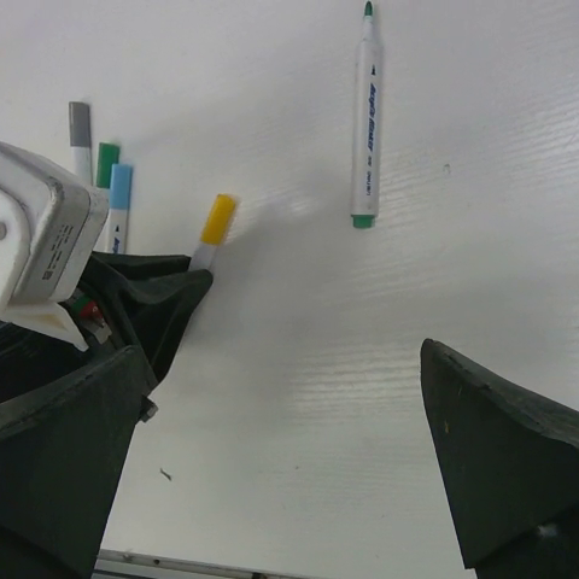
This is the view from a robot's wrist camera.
Is the green cap located at column 106, row 151 on the left or right of the gripper as seen in the photo? left
Which side of the fingers is the yellow pen cap located at column 218, row 220 on, and how far over? (Unit: m) left by 0.043m
teleop check: sideways distance from claw to the white pen located at column 369, row 51? (Unit: m) right by 0.043m
Forward distance along the gripper's pointing direction, fingertips to the yellow pen cap located at column 218, row 220? (Unit: m) 0.144m
The white pen located at column 369, row 51: still ahead of the fingertips after they advance 0.11m in the direction they face? Answer yes or no. yes
In the approach direction, what's the distance between the fingertips and the green cap located at column 106, row 151? (Unit: m) 0.200m
